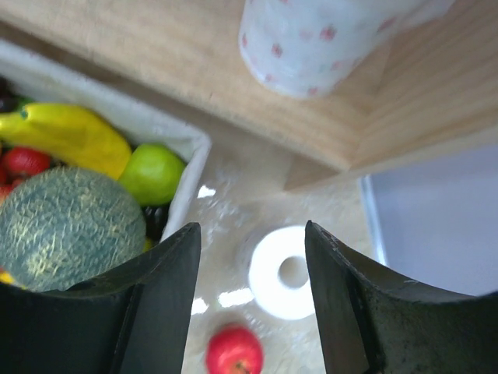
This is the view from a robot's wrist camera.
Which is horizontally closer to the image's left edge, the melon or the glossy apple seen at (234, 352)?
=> the melon
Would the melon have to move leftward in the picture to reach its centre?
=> no
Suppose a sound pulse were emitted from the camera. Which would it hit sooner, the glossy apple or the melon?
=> the melon
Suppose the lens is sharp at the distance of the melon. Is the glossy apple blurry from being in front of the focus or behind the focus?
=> behind the focus
